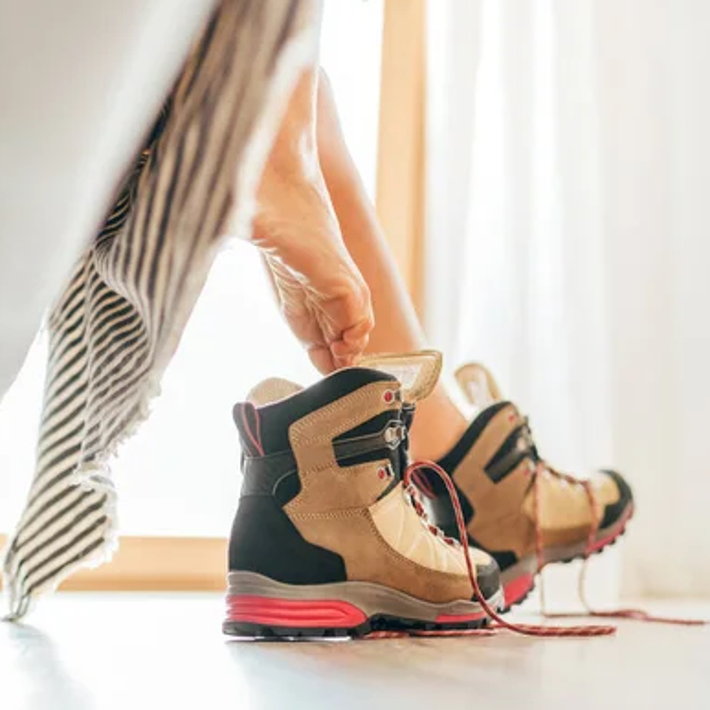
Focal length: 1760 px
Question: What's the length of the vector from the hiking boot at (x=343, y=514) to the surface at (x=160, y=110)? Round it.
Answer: 0.43 m

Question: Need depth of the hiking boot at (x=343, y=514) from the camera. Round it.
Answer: 1.20 m

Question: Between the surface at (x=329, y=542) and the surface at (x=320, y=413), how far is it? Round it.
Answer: 0.09 m

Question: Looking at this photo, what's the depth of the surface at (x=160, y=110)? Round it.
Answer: 0.85 m

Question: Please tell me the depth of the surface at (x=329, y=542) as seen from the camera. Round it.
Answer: 1.20 m

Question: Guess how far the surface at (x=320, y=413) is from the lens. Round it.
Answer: 1.20 m

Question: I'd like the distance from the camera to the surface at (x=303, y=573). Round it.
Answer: 1.19 m

